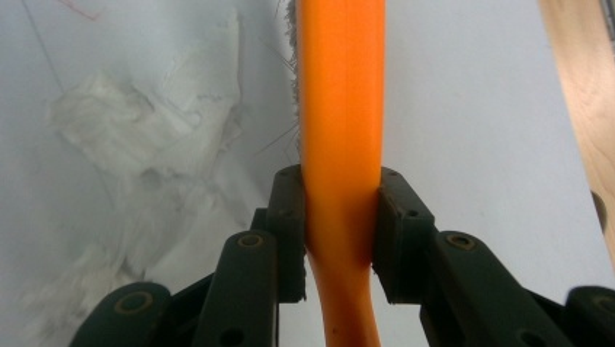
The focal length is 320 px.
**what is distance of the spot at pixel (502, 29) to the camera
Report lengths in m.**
0.215

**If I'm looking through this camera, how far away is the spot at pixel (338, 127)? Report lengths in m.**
0.084

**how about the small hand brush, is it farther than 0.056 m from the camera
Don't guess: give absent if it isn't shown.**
Yes

